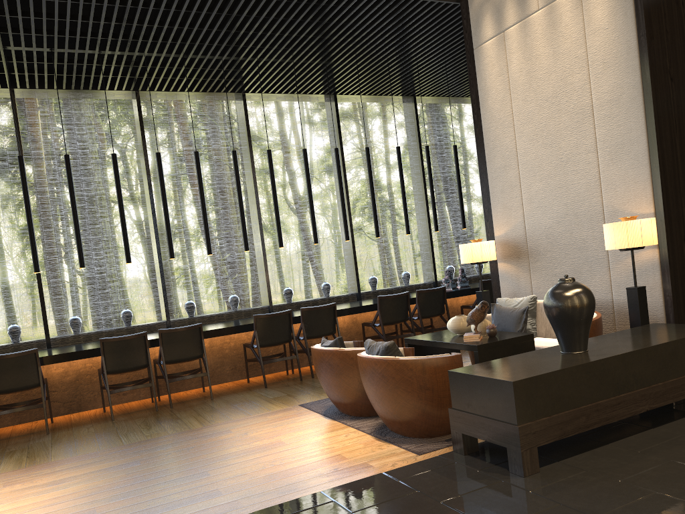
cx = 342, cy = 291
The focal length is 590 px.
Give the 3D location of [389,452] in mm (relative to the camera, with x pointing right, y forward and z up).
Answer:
(307, 3857, -1046)

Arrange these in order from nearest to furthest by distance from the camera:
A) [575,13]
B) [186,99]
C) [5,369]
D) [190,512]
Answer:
[190,512] → [575,13] → [5,369] → [186,99]

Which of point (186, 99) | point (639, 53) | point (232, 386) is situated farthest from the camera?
point (186, 99)

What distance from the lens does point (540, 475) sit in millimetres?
3154

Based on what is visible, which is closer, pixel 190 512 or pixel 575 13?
pixel 190 512

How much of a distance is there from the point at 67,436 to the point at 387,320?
3813 millimetres

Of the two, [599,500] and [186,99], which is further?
[186,99]

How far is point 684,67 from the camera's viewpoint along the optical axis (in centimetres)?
480

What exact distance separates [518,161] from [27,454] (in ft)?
17.3

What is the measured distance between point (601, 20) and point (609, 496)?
3994 millimetres

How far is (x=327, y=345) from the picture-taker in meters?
4.86

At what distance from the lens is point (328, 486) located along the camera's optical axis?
3389mm

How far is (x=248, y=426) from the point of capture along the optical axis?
197 inches

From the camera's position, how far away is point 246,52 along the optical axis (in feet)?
25.4

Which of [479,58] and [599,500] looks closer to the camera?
[599,500]

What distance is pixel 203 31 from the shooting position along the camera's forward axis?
20.9ft

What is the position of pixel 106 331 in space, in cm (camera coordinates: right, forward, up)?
(-313, 785, -52)

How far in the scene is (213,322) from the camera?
27.8 feet

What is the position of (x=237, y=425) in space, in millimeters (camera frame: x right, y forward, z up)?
(-900, 5061, -1144)

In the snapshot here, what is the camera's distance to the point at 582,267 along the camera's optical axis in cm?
546

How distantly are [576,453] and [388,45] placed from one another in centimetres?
576

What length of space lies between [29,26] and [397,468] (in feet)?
19.6

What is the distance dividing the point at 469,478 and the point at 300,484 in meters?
0.99
